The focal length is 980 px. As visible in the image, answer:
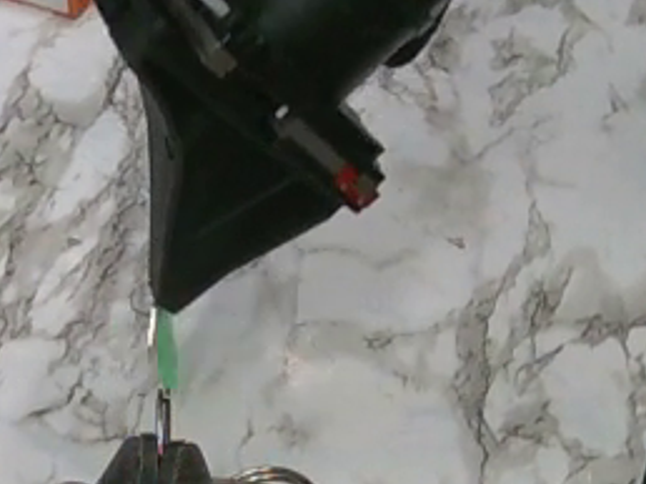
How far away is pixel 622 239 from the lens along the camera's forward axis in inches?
19.44

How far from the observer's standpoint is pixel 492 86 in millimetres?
549

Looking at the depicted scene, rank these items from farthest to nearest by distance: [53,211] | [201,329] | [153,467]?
1. [53,211]
2. [201,329]
3. [153,467]

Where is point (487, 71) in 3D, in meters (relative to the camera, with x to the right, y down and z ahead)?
(0.086, -0.091, 0.555)

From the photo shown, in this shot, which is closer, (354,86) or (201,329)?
(354,86)

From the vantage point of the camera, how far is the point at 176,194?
331 millimetres

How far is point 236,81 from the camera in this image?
11.74 inches

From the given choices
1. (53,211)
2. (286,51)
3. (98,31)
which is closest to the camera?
(286,51)

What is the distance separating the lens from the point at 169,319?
437mm

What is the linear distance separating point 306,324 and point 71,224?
125 millimetres

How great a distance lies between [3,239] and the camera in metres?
0.458

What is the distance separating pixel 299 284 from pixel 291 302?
0.011 m

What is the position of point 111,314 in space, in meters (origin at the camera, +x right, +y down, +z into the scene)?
(-0.097, 0.033, 0.439)

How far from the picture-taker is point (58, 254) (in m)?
0.457

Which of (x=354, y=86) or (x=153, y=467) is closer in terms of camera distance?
(x=153, y=467)

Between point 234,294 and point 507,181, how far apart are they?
15.3cm

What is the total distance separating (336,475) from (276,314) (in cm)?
8.2

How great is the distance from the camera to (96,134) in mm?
503

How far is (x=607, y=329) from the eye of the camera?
1.514ft

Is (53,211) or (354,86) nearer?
(354,86)

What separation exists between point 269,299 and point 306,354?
3.3cm

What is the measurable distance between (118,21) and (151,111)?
4.3cm

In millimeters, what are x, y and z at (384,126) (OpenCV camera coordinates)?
(30, -59, 524)
